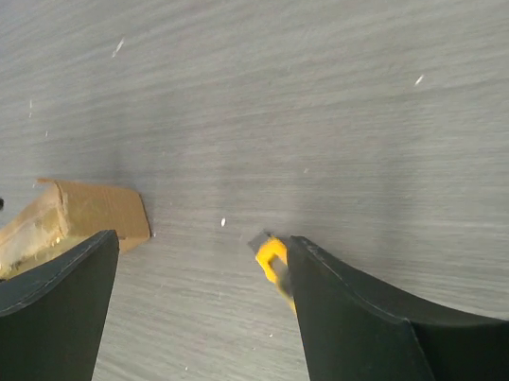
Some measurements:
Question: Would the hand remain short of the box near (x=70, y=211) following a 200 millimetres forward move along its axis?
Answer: no

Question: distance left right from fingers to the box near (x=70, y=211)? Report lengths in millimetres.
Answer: left: 107 millimetres

